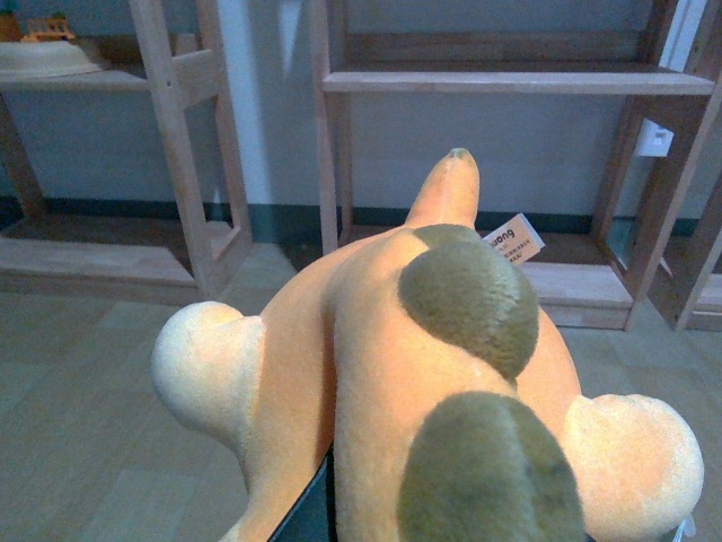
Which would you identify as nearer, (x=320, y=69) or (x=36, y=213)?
(x=320, y=69)

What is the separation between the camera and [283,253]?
3.823 ft

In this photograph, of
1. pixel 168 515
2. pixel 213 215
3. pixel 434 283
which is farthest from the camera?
pixel 213 215

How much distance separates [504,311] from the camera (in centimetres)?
6.3

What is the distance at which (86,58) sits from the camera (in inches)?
34.43

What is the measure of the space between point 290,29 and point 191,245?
511 millimetres

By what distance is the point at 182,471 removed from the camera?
2.161 ft

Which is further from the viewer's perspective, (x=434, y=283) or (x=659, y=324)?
(x=659, y=324)

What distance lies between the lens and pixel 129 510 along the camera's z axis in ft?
2.02

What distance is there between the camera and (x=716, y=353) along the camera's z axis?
0.83 metres

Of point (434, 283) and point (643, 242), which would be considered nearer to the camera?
point (434, 283)

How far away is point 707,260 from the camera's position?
2.722 ft

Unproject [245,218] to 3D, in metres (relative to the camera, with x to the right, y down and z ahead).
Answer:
(-0.292, -0.145, 1.138)

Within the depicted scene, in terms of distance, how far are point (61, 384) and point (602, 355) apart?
3.287ft

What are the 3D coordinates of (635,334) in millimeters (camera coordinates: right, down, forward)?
(543, 117, 879)

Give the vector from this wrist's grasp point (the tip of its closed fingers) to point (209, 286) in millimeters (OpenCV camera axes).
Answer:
(-337, 1, 873)

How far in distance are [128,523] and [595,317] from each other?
0.87 metres

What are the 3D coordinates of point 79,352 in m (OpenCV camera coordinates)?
(-0.553, 0.152, 0.876)

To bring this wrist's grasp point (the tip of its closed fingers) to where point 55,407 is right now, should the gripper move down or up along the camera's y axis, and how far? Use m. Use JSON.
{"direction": "down", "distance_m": 0.204}

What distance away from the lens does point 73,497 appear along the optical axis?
2.063ft

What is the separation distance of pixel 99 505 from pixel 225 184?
76.4 cm

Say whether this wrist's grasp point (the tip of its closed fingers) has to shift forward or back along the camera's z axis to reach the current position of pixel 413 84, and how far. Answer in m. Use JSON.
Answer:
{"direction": "forward", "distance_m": 0.614}

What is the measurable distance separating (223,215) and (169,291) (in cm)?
30.8

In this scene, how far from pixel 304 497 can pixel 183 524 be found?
649 mm

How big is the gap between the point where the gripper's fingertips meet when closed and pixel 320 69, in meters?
0.71

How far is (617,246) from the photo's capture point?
1053 millimetres

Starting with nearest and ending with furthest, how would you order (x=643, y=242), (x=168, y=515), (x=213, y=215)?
1. (x=168, y=515)
2. (x=643, y=242)
3. (x=213, y=215)
